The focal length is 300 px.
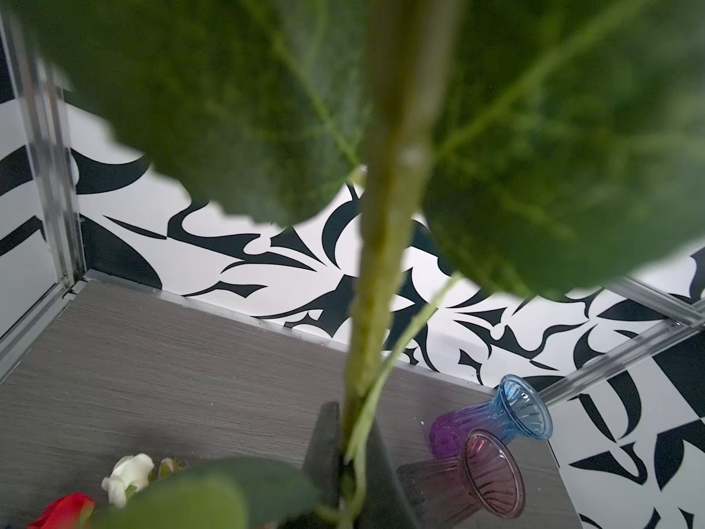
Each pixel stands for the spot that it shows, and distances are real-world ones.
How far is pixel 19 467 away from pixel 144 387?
14.2cm

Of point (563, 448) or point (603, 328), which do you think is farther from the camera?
point (563, 448)

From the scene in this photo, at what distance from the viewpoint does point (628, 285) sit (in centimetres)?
58.3

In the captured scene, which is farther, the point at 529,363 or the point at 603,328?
the point at 529,363

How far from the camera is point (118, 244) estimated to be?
537 mm

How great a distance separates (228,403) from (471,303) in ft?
1.708

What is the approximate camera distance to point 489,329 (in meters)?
0.719

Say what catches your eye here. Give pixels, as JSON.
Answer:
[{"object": "held rose", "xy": [386, 229]}]

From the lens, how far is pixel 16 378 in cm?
41.2

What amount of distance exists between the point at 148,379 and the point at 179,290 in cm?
18.1

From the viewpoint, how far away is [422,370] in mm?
796

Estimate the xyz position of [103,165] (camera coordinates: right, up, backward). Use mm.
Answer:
(-387, 144, -442)

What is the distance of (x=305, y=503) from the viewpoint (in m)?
0.059

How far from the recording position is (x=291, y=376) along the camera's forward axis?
59.9 cm

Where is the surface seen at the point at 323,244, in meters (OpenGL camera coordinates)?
(-0.055, 0.036, -0.553)

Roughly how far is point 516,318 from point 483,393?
0.244 metres

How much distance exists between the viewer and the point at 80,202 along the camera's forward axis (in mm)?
482

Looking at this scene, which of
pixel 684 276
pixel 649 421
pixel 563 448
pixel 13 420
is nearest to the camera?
pixel 13 420
